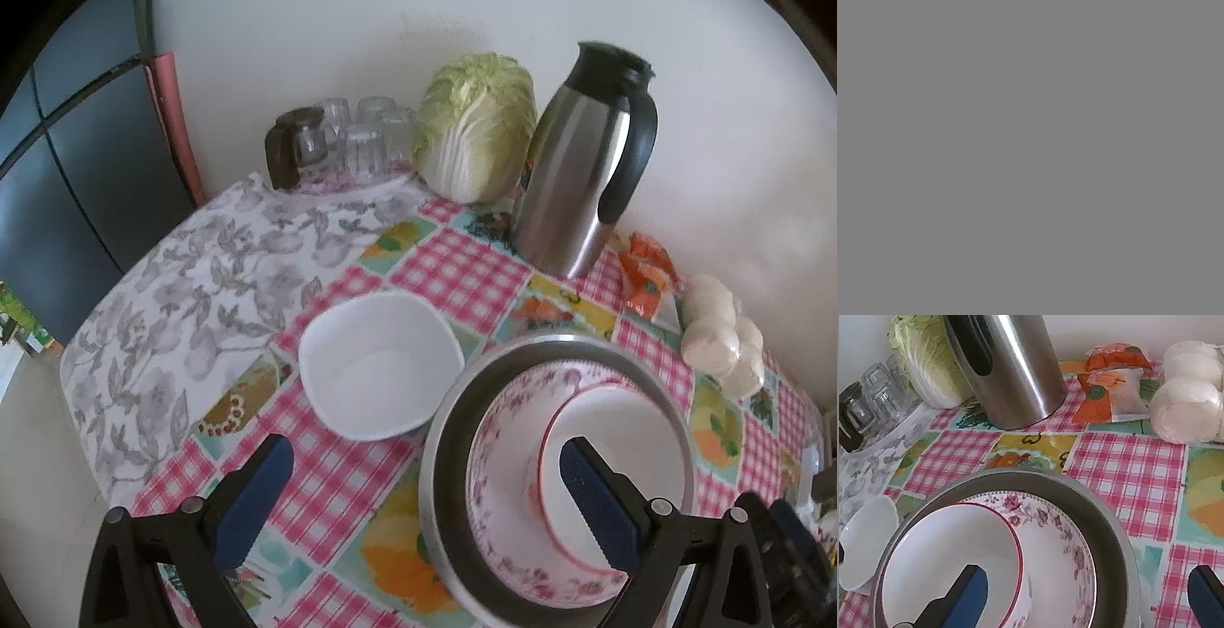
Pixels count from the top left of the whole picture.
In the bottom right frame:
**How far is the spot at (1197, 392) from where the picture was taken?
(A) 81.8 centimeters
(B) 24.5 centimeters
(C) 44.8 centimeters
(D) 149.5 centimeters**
(B) 24.5 centimeters

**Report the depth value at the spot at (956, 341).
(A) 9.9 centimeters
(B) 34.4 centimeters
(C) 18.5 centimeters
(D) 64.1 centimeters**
(B) 34.4 centimeters

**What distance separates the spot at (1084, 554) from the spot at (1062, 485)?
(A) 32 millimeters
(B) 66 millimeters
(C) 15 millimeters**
(B) 66 millimeters

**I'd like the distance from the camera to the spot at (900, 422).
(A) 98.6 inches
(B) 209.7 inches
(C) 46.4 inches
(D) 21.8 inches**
(D) 21.8 inches

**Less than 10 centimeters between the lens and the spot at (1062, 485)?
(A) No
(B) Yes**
(A) No

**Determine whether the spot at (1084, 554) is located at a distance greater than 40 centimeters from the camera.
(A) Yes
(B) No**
(B) No

